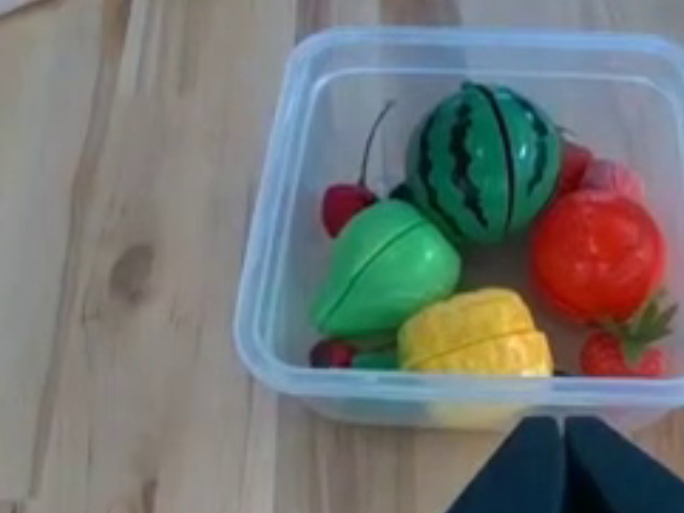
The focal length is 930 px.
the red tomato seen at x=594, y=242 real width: 5 centimeters
